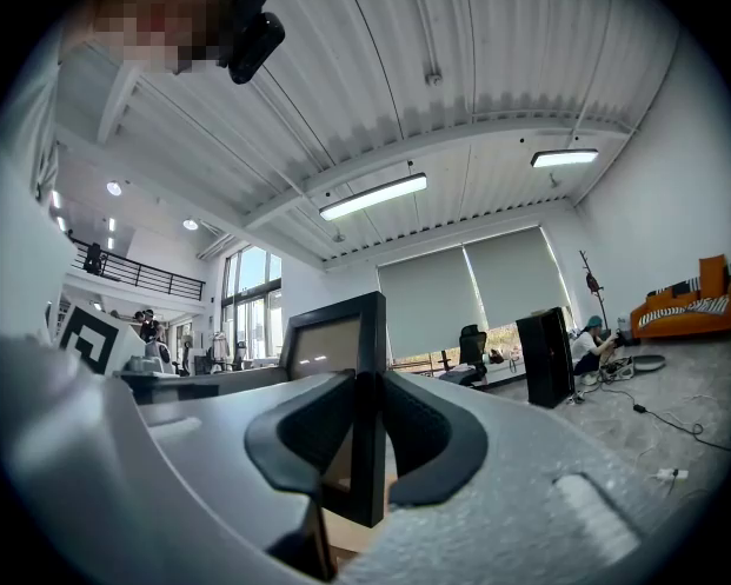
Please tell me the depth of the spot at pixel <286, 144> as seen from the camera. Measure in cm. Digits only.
117.9
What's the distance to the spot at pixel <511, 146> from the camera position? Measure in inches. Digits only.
48.9
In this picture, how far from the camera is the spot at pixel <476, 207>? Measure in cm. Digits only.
236.5
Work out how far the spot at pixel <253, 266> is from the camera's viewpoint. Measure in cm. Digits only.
500.1
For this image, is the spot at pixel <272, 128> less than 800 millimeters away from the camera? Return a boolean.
false
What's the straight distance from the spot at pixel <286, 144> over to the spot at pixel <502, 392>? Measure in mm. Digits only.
3840
